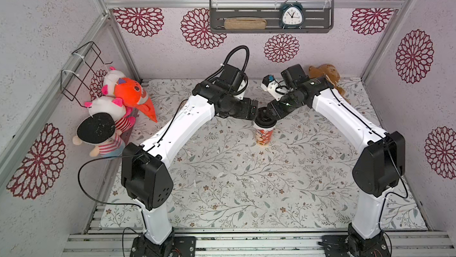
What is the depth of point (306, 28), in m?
0.96
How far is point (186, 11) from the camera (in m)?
1.00
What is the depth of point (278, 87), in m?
0.78
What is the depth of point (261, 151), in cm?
98.2
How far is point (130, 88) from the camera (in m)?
0.91
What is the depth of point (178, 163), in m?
0.95
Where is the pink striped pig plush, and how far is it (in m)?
(127, 122), 0.969 m
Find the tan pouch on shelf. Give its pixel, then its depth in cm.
(234, 23), 89.9 cm
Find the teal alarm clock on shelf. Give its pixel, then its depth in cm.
(291, 13), 91.4 cm
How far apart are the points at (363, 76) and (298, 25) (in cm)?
56.3
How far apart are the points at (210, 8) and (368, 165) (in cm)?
75.4
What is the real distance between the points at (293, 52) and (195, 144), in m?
0.64
